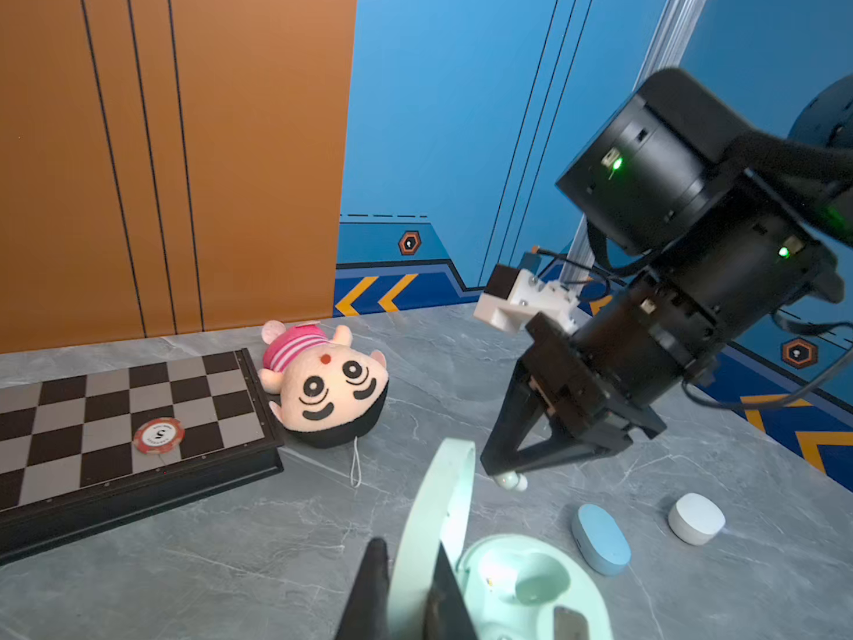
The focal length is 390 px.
farther of the blue case @ (603, 544) and the lid @ (440, 511): The blue case
dist the lid @ (440, 511) to the blue case @ (603, 544): 36.5 centimetres
the blue case @ (603, 544) measured width: 4.5 centimetres
